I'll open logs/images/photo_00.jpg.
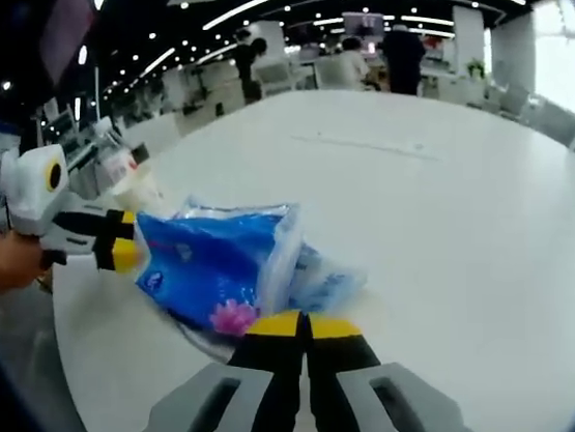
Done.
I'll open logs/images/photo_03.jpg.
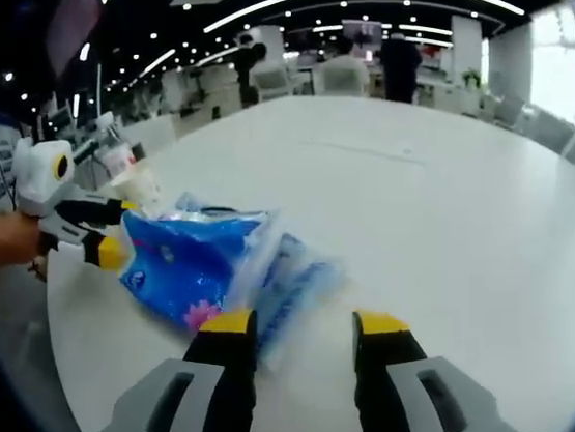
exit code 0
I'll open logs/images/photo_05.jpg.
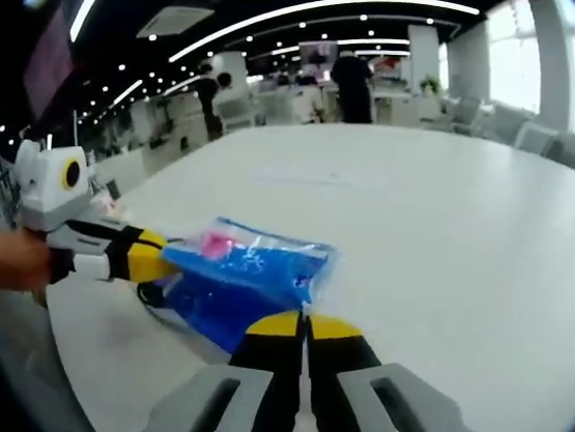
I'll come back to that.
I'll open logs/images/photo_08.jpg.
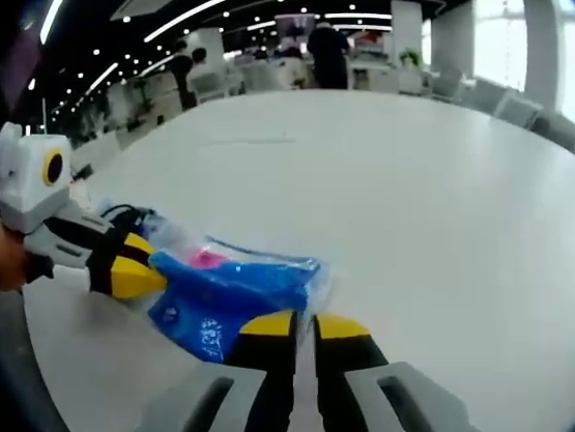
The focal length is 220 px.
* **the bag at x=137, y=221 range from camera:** 238 millimeters.
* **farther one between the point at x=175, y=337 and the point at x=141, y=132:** The point at x=141, y=132.
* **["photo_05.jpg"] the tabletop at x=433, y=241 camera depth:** 255 millimeters.
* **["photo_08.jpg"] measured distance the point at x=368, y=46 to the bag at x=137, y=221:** 5757 millimeters.
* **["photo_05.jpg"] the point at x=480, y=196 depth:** 317 millimeters.
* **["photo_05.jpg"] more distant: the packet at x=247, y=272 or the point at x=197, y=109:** The point at x=197, y=109.
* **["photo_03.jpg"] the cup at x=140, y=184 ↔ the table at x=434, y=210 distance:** 368 millimeters.
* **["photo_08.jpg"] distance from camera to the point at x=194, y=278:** 150 millimeters.
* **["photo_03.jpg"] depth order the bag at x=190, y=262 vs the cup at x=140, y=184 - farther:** The cup.
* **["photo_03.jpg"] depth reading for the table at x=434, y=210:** 217 millimeters.
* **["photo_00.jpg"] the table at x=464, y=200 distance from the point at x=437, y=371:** 205 millimeters.
